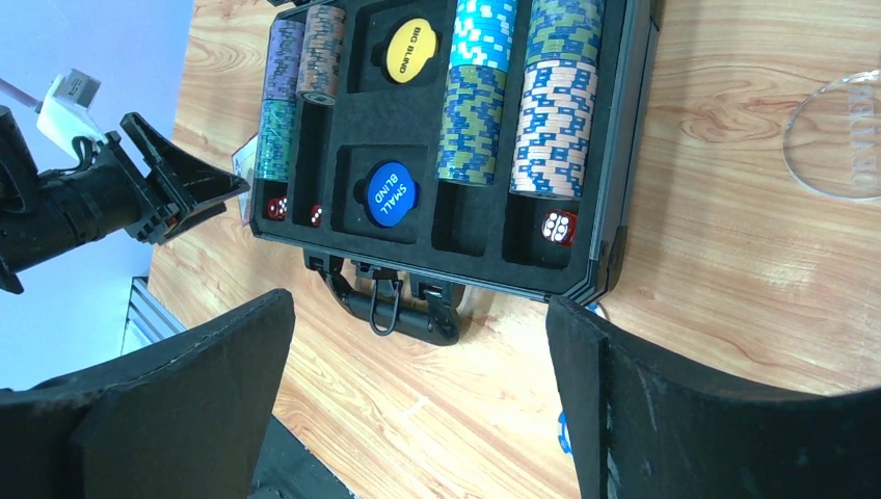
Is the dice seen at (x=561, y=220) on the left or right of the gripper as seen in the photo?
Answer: right
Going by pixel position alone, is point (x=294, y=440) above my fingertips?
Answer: no
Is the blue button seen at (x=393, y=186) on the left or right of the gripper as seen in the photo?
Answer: left
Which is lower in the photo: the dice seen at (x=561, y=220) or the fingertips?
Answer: the fingertips
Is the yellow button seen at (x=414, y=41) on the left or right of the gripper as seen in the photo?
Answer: left
